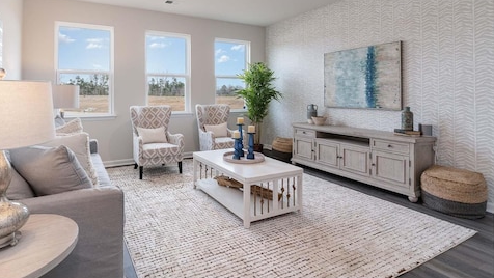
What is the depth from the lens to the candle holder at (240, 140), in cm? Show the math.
Opposite edges: (238, 123), (240, 156)
Real size across the view ≈ 35.1 cm
Apparent size = sqrt((240 - 238)^2 + (156 - 123)^2) = 33 px
Focal length ≈ 290 px
Distance = focal length * real size / apparent size = 290 * 35.1 / 33 = 308.5 cm
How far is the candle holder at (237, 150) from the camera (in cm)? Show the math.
Opposite edges: (239, 138), (237, 159)
Real size across the view ≈ 22.5 cm
Apparent size = sqrt((239 - 237)^2 + (159 - 138)^2) = 21 px
Distance = focal length * real size / apparent size = 290 * 22.5 / 21 = 310.7 cm
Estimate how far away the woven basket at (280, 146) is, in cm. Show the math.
Opposite edges: (271, 145), (292, 145)
Real size across the view ≈ 36.3 cm
Apparent size = 292 - 271 = 21 px
Distance = focal length * real size / apparent size = 290 * 36.3 / 21 = 501.3 cm
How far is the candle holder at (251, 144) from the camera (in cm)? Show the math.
Opposite edges: (250, 132), (250, 159)
Real size across the view ≈ 27.6 cm
Apparent size = 159 - 132 = 27 px
Distance = focal length * real size / apparent size = 290 * 27.6 / 27 = 296.4 cm
